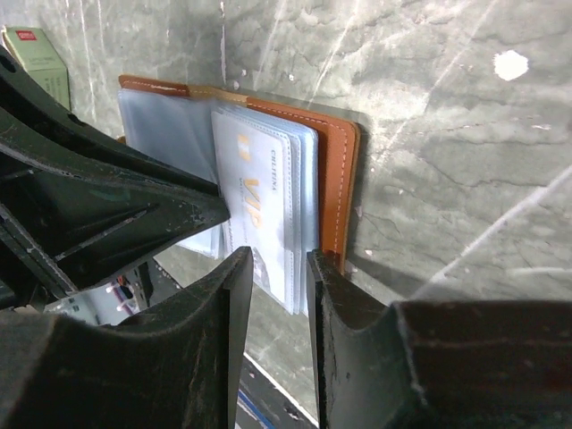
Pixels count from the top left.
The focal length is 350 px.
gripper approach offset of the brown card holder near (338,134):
16 mm.
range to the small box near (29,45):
309 mm.
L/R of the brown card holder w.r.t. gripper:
Right.
